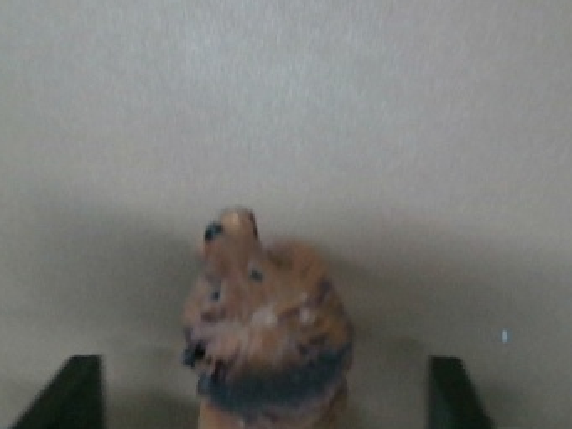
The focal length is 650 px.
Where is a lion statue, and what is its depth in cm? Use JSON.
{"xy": [267, 369], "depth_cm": 11.8}
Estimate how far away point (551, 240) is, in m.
0.183
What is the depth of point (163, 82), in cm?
18.5
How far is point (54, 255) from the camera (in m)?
0.184
